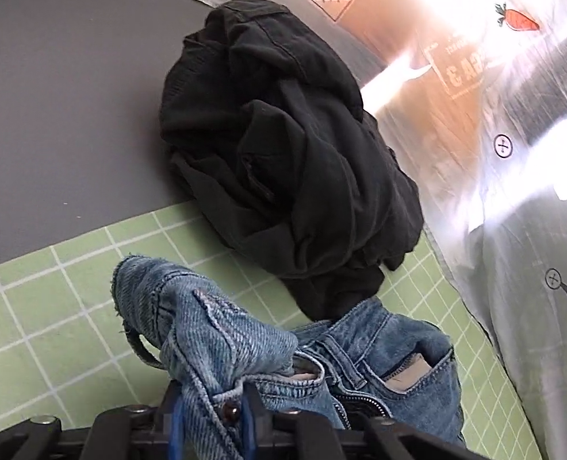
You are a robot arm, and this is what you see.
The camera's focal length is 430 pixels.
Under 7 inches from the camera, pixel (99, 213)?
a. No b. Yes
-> a.
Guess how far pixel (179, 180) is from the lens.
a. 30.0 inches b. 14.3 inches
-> b.
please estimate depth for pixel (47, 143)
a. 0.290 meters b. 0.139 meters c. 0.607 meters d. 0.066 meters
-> a.
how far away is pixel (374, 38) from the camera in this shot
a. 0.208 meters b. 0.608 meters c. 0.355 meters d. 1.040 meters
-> b.
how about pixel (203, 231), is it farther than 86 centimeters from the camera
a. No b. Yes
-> a.
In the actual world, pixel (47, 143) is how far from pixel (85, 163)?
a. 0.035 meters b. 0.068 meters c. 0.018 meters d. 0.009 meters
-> a.
